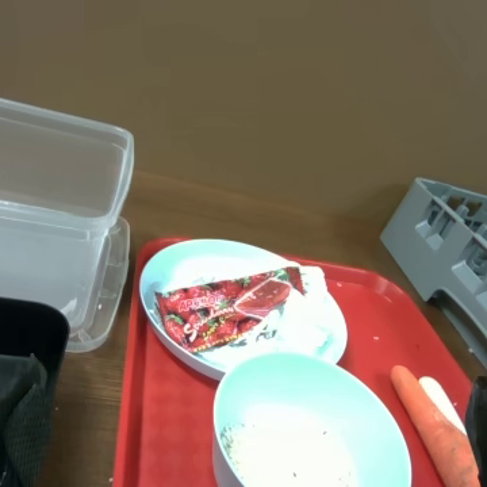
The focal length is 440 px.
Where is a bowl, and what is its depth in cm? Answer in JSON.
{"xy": [286, 390], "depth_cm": 30.4}
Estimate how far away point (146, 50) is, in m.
0.517
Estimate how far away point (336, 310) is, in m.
0.411
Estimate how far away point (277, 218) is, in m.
0.599
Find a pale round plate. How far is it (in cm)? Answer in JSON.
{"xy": [195, 263], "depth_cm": 41.8}
